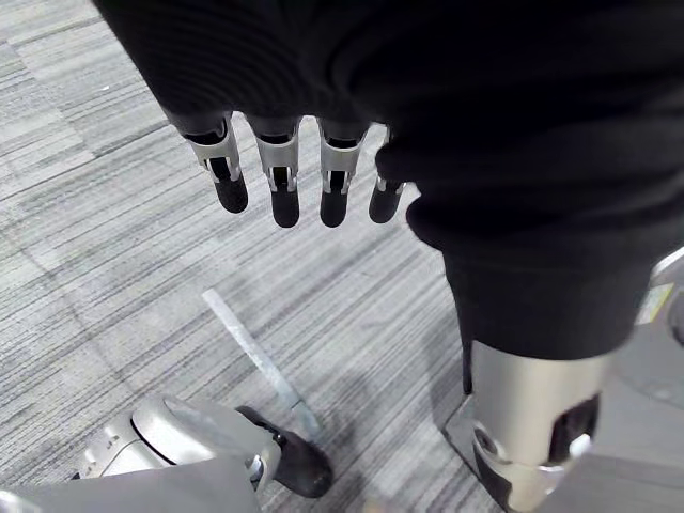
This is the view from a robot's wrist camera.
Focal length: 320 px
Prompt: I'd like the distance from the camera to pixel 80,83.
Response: approximately 25.0 inches

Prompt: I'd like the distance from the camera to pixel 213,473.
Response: approximately 8.0 inches

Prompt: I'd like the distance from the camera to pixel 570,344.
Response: approximately 2.4 inches

